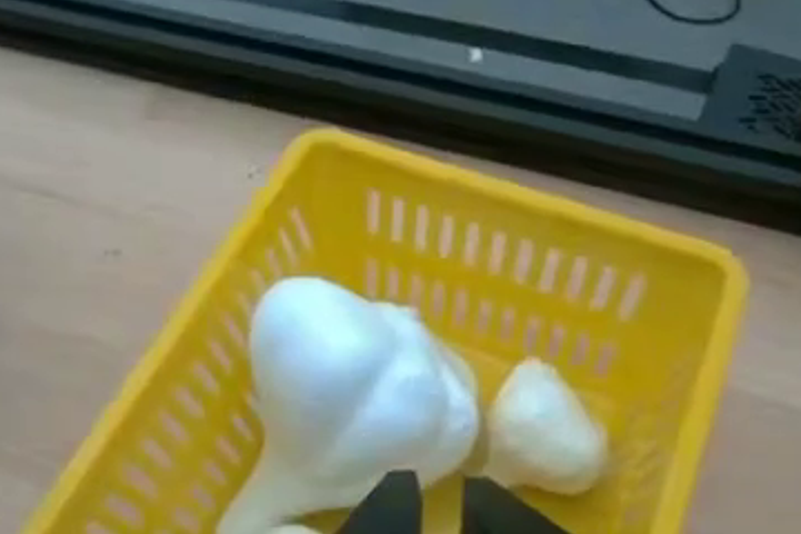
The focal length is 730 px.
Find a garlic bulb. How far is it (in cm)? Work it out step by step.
Location: (546, 432)
Edge pixels: (487, 418), (606, 434)
Size in the image = sqrt((606 - 487)^2 + (434 - 418)^2) = 120 px
True size ≈ 3.0 cm
Depth = focal length * true size / size in the image = 730 * 3.0 / 120 = 18.2 cm
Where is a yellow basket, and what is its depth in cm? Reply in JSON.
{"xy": [541, 277], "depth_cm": 18.3}
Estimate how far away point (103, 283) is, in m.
0.239
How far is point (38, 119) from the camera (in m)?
0.278
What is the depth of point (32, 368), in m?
0.224
